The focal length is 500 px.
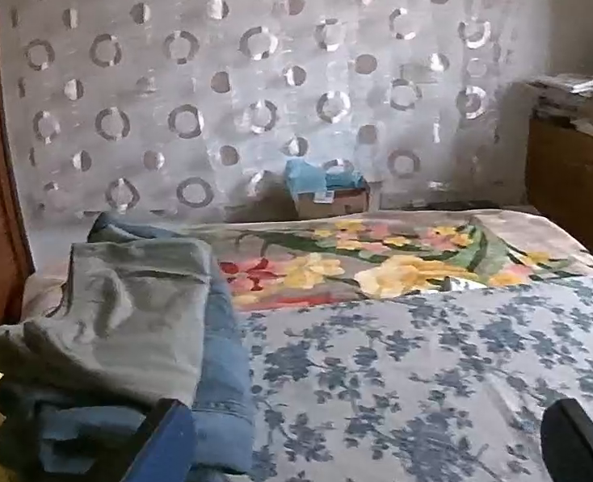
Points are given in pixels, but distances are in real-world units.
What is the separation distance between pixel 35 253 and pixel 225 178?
95.0 centimetres

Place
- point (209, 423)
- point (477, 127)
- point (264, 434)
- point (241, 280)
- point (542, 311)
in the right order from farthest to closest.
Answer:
point (477, 127) > point (241, 280) > point (542, 311) > point (264, 434) > point (209, 423)

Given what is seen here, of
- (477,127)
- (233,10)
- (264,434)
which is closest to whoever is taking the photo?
(264,434)

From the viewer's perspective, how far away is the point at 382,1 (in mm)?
1856

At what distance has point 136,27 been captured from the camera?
1.792 meters

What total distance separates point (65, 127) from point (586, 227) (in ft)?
7.127

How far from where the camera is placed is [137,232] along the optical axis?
479mm

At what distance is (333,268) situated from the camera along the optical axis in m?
1.186

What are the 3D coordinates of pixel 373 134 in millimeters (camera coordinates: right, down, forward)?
(318, -454, 2069)

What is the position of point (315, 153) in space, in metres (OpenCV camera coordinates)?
(0.075, -0.365, 2.079)

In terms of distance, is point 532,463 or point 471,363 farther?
point 471,363

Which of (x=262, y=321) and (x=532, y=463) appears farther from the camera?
(x=262, y=321)

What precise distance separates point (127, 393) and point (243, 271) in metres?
0.895

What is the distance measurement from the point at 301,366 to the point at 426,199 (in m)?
1.833

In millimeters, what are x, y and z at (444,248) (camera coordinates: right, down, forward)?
(395, 17, 1299)

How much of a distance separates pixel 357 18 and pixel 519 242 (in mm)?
1136

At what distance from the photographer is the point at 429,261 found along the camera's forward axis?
1216 millimetres

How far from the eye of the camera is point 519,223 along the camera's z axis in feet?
4.761

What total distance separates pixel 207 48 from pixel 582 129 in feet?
5.037

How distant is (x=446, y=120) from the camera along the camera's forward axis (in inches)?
80.87

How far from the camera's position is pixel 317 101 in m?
1.998

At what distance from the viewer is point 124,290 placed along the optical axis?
15.75 inches

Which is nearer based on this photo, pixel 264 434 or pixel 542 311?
pixel 264 434
